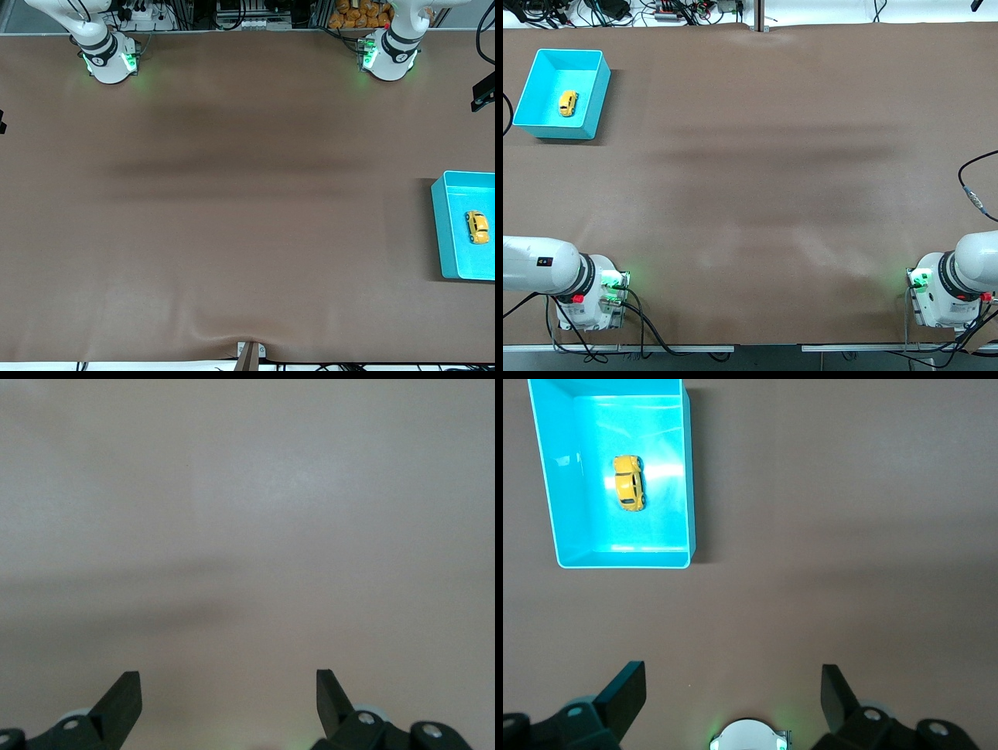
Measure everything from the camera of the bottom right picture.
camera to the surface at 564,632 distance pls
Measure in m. 0.676 metres
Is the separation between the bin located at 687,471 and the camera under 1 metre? yes
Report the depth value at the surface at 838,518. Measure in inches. 23.9 inches
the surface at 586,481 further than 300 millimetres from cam yes
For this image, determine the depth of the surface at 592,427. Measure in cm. 57.3 centimetres
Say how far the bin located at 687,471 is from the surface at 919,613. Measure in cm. 56.3 centimetres
